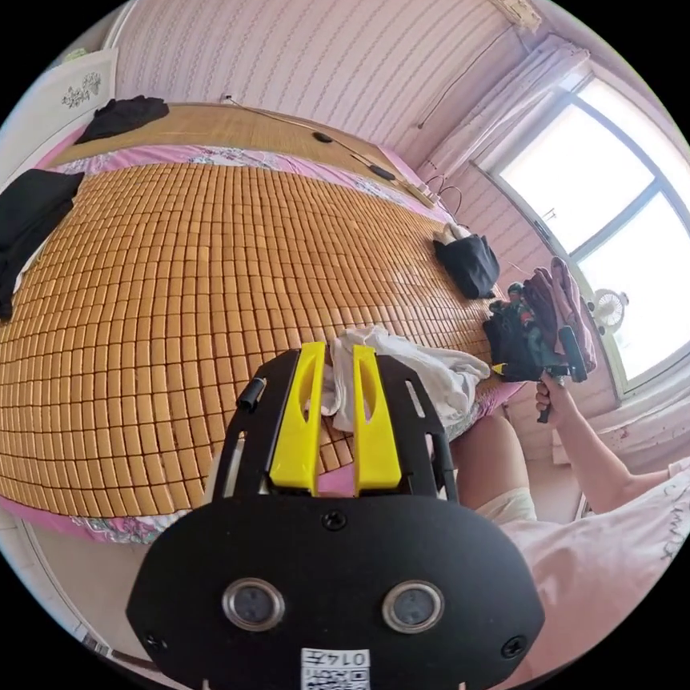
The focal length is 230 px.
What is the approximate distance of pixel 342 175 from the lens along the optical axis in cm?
83.1

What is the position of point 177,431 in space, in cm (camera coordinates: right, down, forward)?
(-23.5, 12.1, 25.1)

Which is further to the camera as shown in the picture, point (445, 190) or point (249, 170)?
point (445, 190)

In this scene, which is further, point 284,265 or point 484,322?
point 484,322

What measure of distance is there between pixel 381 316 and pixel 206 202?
0.539 meters

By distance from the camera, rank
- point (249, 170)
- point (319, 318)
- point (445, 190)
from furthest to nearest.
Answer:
point (445, 190) → point (249, 170) → point (319, 318)

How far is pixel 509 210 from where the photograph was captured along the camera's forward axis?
1.342 metres

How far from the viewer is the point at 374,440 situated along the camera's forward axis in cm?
7.2

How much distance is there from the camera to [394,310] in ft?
1.841

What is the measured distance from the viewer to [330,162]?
2.812 ft

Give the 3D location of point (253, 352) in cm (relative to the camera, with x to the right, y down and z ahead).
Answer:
(-15.1, 1.3, 35.3)

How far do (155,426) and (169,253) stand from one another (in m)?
0.327

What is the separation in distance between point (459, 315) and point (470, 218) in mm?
1556

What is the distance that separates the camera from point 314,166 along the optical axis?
2.506ft

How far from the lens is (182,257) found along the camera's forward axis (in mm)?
356

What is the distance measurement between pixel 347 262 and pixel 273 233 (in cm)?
20.4

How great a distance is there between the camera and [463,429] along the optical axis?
0.550m

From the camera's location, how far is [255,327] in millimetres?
377

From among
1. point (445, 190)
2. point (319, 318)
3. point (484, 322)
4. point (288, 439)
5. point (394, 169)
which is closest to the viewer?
point (288, 439)

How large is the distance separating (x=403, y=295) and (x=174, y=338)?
21.79 inches

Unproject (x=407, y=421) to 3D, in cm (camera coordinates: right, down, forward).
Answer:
(2.3, 2.8, 7.9)

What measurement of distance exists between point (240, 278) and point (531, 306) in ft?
2.894

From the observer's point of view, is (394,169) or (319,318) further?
(394,169)
